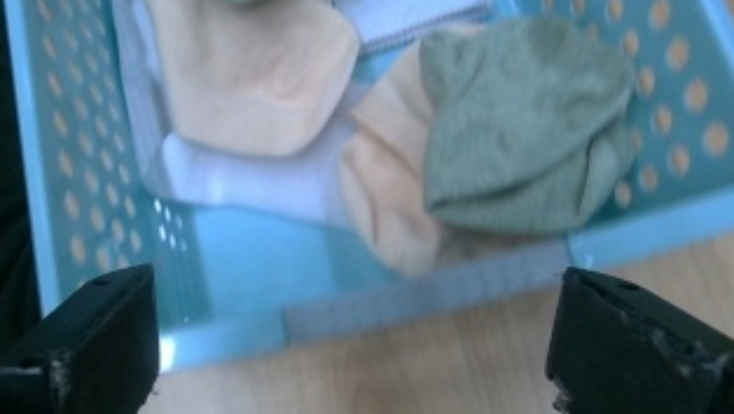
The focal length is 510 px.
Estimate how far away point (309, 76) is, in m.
0.226
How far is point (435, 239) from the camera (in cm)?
19.6
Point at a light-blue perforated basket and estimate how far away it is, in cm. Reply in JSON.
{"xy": [272, 281], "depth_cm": 22.3}
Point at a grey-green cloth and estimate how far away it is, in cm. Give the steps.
Location: (529, 85)
Endpoints: (433, 125), (625, 125)
Apparent span = 625 - 433 = 192 px
Real span ≈ 6.8 cm
Distance from the camera = focal length * real span / apparent span = 510 * 6.8 / 192 = 18.1 cm
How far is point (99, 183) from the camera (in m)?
0.189
